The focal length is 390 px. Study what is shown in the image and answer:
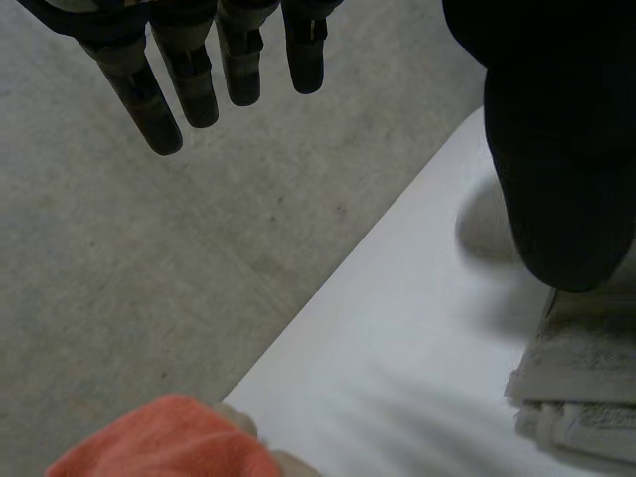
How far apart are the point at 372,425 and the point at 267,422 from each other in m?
0.177

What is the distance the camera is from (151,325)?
60.5 cm

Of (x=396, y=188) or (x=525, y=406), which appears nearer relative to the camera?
(x=525, y=406)

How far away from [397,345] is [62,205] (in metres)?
0.514

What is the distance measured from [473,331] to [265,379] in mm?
344

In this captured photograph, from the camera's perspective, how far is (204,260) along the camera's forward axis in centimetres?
64.8

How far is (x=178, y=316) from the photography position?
623 mm

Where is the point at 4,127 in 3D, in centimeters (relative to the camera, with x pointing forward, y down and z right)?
(54.9, -16.2, -44.6)

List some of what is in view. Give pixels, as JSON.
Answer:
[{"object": "grey towel", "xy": [582, 383]}]

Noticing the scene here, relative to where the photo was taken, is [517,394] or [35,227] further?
[35,227]

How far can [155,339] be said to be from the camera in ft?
1.986

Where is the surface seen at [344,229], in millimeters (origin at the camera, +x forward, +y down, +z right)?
(761, -25, 49)

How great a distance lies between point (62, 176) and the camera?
573 millimetres

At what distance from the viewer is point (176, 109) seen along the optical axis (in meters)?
0.648

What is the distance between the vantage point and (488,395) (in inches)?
10.85

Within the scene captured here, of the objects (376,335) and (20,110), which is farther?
(20,110)

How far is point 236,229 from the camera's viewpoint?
0.674 metres

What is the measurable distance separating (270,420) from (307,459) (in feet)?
0.380
